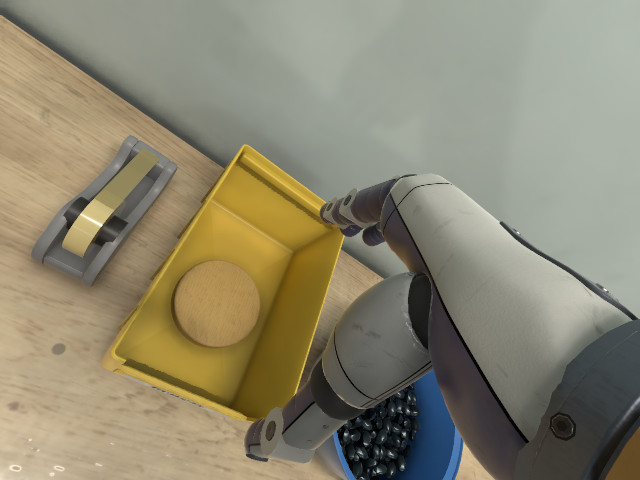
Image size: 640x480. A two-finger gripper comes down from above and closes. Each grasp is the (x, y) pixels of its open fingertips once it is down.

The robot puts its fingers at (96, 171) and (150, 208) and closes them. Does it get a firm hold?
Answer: Yes

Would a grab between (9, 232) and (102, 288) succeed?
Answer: No

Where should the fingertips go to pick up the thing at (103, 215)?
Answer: [[74, 180], [149, 223]]

